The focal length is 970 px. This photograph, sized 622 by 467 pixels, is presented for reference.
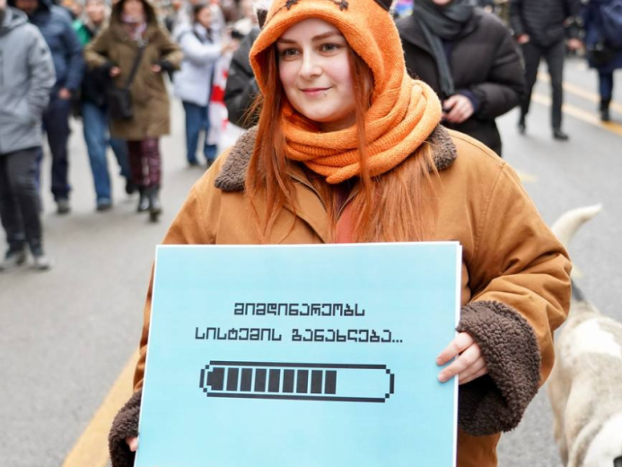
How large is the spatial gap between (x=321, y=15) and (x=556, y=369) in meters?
2.35

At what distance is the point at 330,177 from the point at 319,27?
1.05 ft

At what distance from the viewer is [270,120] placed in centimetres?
219

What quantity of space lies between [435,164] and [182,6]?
18.4 meters

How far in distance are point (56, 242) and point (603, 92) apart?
7.73 m

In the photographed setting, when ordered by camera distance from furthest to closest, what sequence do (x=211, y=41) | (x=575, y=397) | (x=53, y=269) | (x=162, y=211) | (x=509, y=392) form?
1. (x=211, y=41)
2. (x=162, y=211)
3. (x=53, y=269)
4. (x=575, y=397)
5. (x=509, y=392)

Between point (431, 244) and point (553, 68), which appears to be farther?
point (553, 68)

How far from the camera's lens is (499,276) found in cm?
208

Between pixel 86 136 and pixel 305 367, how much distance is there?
7918 mm

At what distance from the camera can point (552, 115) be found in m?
11.8

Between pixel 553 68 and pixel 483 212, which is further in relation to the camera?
pixel 553 68

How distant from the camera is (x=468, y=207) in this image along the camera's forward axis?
2067 mm

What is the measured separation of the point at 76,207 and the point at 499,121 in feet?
21.0

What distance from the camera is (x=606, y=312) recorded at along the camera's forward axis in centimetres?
565

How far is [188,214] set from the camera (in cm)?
224

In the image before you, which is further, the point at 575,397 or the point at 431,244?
the point at 575,397

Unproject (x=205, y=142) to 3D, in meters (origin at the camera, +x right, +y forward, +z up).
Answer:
(-1.23, 11.38, 1.06)

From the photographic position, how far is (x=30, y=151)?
7.46 metres

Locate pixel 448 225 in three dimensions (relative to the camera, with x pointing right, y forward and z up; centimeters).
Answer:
(29, 205, 2)

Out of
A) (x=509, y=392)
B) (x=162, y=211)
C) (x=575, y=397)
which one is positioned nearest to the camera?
(x=509, y=392)

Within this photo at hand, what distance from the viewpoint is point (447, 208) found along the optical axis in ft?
6.76

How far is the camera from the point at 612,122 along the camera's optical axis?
1276cm

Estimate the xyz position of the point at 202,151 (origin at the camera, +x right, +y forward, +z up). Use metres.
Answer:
(-1.39, 12.54, 1.05)
